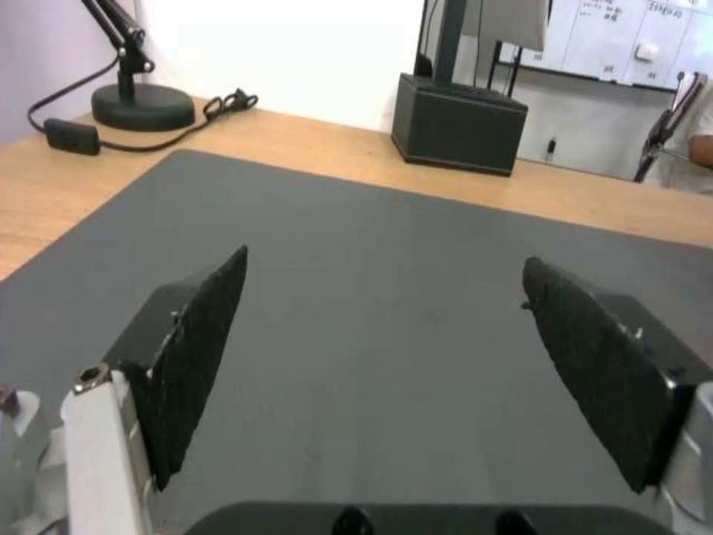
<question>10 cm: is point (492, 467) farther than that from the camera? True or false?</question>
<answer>true</answer>
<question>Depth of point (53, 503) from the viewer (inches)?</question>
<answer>approximately 2.8 in</answer>
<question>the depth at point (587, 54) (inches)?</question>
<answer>approximately 100.2 in</answer>
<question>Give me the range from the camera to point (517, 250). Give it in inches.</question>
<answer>approximately 16.8 in</answer>
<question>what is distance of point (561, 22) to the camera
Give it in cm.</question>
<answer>approximately 247.5 cm</answer>
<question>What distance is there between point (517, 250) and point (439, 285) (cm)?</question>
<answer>approximately 14.0 cm</answer>
